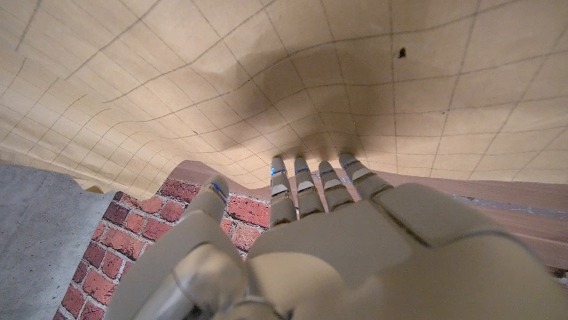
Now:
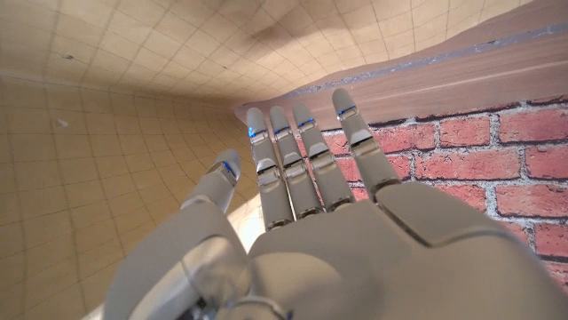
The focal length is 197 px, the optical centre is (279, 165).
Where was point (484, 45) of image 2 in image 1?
[463, 196]
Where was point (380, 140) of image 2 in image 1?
hidden
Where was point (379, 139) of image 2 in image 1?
hidden
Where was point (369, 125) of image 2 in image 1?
hidden
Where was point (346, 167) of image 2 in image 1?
hidden
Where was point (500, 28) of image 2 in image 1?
[480, 187]
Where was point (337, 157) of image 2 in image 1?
hidden
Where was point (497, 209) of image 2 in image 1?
out of view
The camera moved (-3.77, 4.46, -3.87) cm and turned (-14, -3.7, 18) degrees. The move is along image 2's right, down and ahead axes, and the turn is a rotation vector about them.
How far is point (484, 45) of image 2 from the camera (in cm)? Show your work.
In image 1: (463, 196)
Lens distortion: small, but non-square pixels can throw off triangulation
Depth by eye ≈ 22.6 cm
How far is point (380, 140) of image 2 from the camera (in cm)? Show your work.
In image 1: hidden, so can't triangulate
Depth by eye ≈ 51.8 cm
